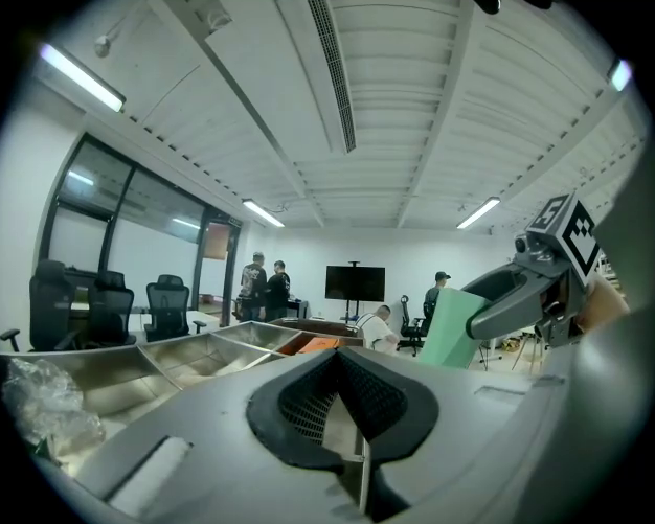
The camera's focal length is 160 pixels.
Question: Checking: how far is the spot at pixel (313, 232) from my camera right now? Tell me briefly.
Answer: Looks like 3.89 metres.

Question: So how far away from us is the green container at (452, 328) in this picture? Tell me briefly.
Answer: Roughly 0.12 metres from the viewpoint.

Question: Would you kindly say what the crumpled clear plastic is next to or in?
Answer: The crumpled clear plastic is in the divided bin at the left.

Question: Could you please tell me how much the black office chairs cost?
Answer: Sorry, the photo can't show that.

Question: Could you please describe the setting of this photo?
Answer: It is an indoor office or workshop-like room with white walls and a white ceiling with strip lights.

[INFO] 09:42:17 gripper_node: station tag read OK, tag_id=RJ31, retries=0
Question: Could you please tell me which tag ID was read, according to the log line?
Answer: The tag ID in the log line is RJ31.

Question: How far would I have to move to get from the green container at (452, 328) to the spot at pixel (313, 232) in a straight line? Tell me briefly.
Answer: About 3.88 metres apart.

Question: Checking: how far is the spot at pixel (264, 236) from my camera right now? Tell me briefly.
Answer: 4.01 metres.

